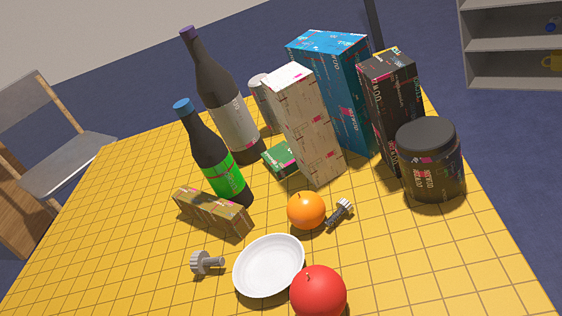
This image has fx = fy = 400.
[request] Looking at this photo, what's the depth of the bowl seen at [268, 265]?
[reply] about 62.4 cm
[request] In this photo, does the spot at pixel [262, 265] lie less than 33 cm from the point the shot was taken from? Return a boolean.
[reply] false
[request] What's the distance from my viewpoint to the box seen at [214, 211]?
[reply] about 70.1 cm
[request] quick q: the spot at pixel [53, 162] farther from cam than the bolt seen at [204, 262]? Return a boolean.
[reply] true
